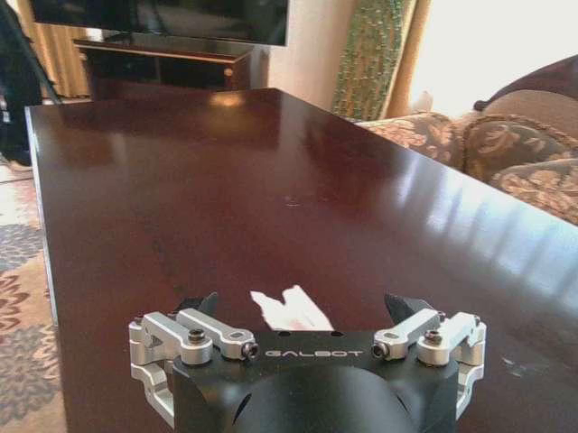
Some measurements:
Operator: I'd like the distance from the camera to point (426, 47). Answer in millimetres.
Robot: 2346 mm
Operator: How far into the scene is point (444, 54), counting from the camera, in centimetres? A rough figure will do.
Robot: 228 cm
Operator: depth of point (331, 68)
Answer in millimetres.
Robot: 2764 mm
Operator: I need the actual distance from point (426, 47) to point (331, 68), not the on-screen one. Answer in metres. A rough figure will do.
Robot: 0.72 m
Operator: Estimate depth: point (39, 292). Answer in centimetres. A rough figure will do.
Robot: 124 cm
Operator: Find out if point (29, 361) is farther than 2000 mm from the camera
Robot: no
